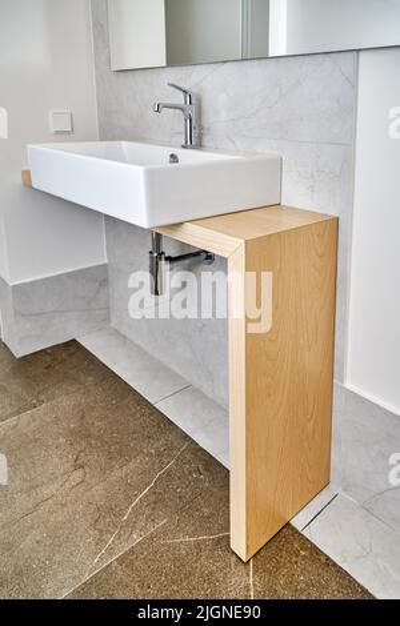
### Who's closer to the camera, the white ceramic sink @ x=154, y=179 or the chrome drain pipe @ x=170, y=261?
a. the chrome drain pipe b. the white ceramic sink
b. the white ceramic sink

